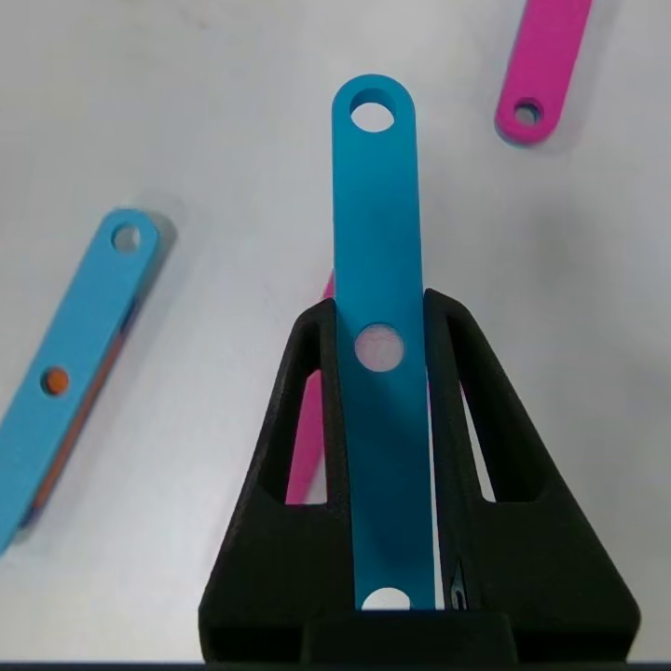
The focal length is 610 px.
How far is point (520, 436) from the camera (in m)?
0.098
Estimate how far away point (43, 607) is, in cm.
19.0
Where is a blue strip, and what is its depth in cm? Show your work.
Location: (377, 232)
Edges: (367, 74), (395, 587)
Size in pixels = √((395 − 367)² + (587 − 74)²) = 514 px
Real size ≈ 11.0 cm
Depth = focal length × real size ÷ size in pixels = 610 × 11.0 ÷ 514 = 13.1 cm
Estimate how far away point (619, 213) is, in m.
0.197
